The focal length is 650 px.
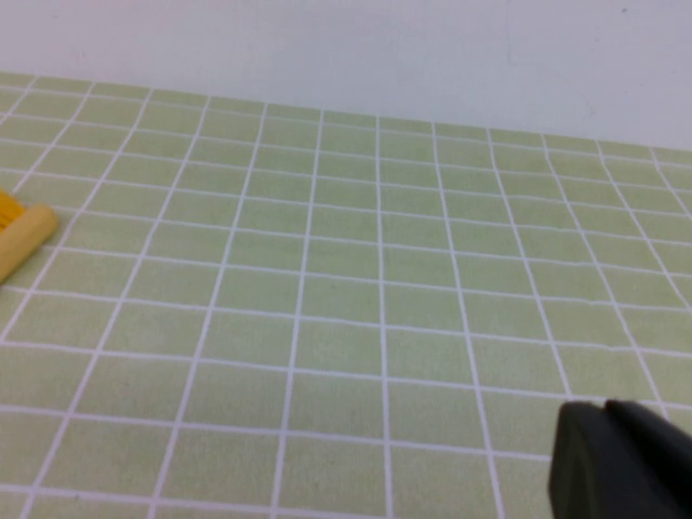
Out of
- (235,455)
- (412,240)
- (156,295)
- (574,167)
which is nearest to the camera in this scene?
(235,455)

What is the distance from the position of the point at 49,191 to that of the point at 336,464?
0.25m

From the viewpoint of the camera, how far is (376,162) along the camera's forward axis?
1.647 ft

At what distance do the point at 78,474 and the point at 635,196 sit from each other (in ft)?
1.46

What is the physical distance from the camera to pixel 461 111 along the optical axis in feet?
1.80

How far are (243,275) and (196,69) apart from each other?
243 millimetres

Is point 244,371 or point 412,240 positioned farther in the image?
point 412,240

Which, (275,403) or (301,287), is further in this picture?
(301,287)

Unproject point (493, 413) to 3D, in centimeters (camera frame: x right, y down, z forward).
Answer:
(7.9, 7.5, 33.2)

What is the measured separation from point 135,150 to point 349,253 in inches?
6.77

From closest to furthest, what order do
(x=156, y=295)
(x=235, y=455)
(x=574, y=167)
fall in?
(x=235, y=455) < (x=156, y=295) < (x=574, y=167)

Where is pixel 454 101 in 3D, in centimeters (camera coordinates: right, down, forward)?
(9.7, -13.7, 54.2)

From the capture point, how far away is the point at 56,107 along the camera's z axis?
482mm

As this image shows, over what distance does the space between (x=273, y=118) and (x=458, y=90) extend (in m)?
0.15

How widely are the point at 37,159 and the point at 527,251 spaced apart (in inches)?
13.02

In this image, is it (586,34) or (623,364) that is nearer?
(623,364)

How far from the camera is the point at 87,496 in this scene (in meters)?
0.26

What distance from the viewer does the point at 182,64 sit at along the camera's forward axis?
21.23 inches

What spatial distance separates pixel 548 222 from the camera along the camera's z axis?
0.48m

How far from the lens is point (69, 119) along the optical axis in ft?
1.55

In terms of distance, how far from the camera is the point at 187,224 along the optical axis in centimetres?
40.5

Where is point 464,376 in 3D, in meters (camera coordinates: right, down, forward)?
(0.067, 0.059, 0.347)

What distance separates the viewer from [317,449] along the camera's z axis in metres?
0.30
